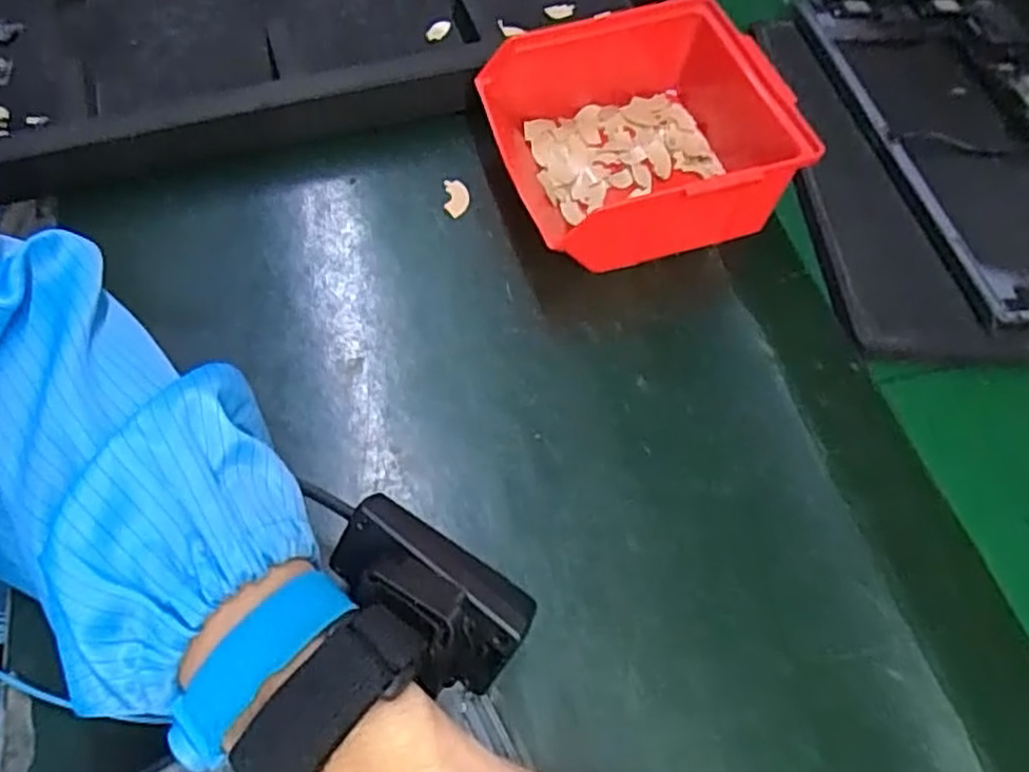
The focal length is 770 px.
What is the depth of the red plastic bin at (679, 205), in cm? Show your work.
Edge pixels: (507, 172), (791, 89)
Physical size ≈ 15.5 cm
Size in pixels = √((791 - 507)² + (172 - 89)²) = 296 px
Distance from the camera = focal length × physical size / size in pixels = 770 × 15.5 / 296 = 40.3 cm
